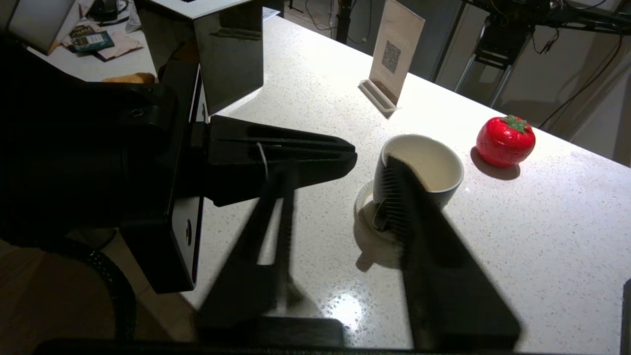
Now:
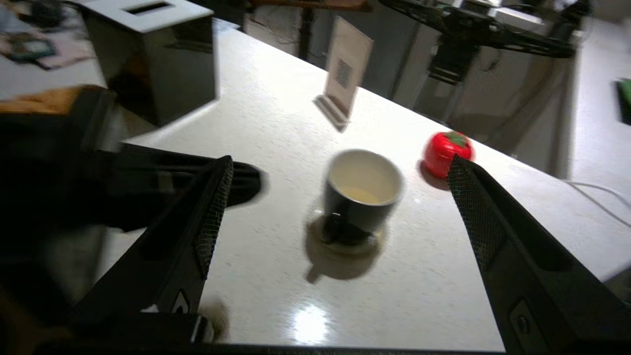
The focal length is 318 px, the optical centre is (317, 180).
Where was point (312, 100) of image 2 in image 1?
[358, 86]
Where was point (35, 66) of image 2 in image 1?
[93, 57]
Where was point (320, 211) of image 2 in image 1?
[371, 198]
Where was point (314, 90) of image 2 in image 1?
[360, 76]
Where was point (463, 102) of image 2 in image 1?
[511, 87]
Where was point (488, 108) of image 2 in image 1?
[540, 94]
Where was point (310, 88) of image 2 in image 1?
[355, 74]
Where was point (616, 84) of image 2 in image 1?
out of view
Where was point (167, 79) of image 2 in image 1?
[216, 66]
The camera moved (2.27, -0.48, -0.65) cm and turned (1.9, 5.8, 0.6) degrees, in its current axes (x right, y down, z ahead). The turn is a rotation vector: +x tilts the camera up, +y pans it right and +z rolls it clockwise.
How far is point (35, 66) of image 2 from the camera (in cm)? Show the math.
In image 1: (93, 57)
Lens distortion: small
Without the rotation = (93, 57) rotated by (-1.9, -5.8, -0.6) degrees = (43, 62)
Disparity in x = 43 - 35 = 8 px, too small to triangulate
Depth: about 57.3 cm
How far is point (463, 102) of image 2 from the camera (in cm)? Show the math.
In image 1: (511, 87)
Lens distortion: small
Without the rotation = (511, 87) rotated by (-1.9, -5.8, -0.6) degrees = (467, 101)
Disparity in x = 467 - 463 = 4 px, too small to triangulate
Depth: about 168.7 cm
